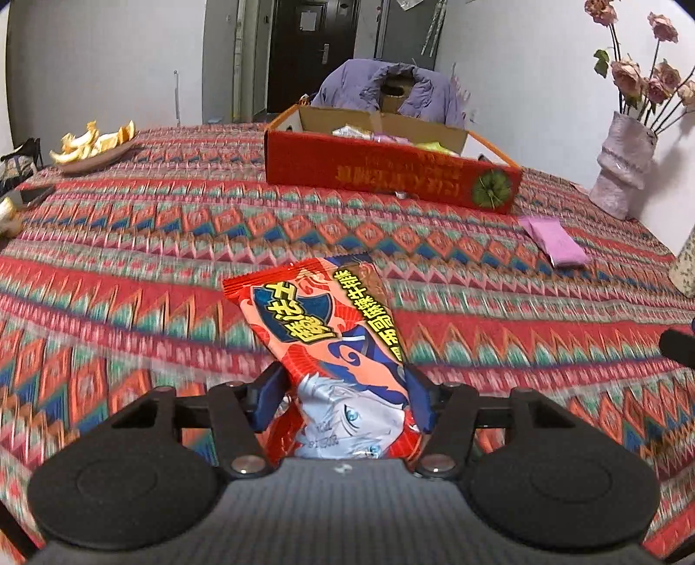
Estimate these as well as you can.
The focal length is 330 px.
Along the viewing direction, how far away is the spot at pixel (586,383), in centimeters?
Its depth is about 18.8 centimeters.

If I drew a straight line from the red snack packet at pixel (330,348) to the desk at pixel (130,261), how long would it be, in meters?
Estimated: 0.211 meters.

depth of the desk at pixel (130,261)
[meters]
Approximately 0.239 meters.

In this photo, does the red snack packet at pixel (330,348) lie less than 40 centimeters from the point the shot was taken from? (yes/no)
Yes

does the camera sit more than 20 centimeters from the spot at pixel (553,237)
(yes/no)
Yes

